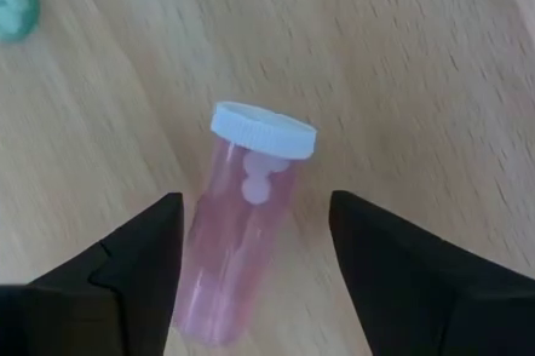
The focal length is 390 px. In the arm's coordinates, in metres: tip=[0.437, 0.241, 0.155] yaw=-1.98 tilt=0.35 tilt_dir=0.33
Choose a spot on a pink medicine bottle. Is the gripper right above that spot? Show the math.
Pink medicine bottle: at (266, 142)
Spot straight below the gripper: (257, 210)
Error right in the picture ≈ 0.004 m
Error up in the picture ≈ 0.020 m
Picture right, in the arm's axes = (cos(yaw), sin(yaw)) = (cos(-1.98), sin(-1.98)) = (-0.398, -0.917)
Picture up, in the arm's axes = (-sin(yaw), cos(yaw)) = (0.917, -0.398)
Move = error right × picture right + error up × picture up = 0.004 × (-0.398, -0.917) + 0.020 × (0.917, -0.398) = (0.017, -0.012) m
Goal = tip + move = (0.437, 0.241) + (0.017, -0.012) = (0.454, 0.229) m
Distance to move = √(0.017² + (-0.012)²) = 0.021 m
Lined up (within 0.02 m)? 0.021 ≥ 0.02, so no
